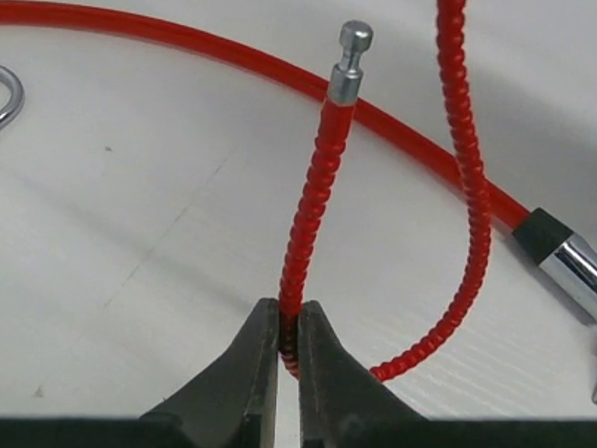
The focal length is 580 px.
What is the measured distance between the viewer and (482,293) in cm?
28.3

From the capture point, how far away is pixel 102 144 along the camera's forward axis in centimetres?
30.5

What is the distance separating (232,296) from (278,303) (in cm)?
13.7

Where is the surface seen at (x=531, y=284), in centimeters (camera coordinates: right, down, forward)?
(11.8, 3.1, 28.8)

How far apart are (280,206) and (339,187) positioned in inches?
1.35

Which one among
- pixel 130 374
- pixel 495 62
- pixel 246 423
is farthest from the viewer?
pixel 495 62

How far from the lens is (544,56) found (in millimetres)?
375

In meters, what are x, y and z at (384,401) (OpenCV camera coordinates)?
(0.013, 0.026, 0.083)

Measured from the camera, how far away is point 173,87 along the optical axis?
12.96 inches

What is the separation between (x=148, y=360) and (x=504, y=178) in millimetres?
212

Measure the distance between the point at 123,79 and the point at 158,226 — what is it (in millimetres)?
100

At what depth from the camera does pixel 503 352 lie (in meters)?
0.268

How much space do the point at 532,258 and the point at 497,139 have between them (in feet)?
0.268

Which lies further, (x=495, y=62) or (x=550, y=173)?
(x=495, y=62)

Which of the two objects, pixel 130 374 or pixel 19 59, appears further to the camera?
pixel 19 59

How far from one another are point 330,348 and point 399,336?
16.9cm

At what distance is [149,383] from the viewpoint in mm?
245

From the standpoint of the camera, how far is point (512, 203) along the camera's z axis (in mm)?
295

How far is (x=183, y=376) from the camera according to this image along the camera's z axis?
249mm

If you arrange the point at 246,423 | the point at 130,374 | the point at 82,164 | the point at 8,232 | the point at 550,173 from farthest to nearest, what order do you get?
the point at 550,173 → the point at 82,164 → the point at 8,232 → the point at 130,374 → the point at 246,423

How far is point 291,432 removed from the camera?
24.1 centimetres

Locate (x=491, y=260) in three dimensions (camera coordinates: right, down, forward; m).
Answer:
(0.099, 0.019, 0.293)
